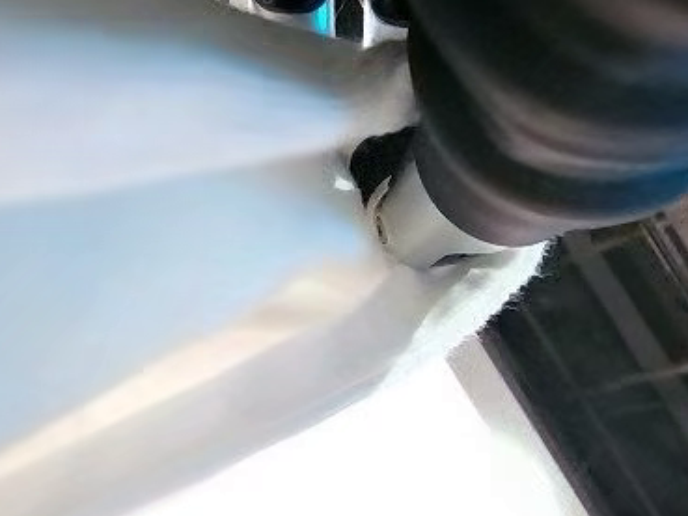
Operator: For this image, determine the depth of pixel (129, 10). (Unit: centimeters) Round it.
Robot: ~12 cm
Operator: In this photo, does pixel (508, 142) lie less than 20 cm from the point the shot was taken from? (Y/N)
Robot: Y
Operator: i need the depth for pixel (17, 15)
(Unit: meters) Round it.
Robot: ~0.11 m
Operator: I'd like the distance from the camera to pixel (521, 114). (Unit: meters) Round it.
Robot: ~0.09 m
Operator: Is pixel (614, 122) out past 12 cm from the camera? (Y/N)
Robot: N
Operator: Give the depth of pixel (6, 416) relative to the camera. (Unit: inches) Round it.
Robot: ~6 in
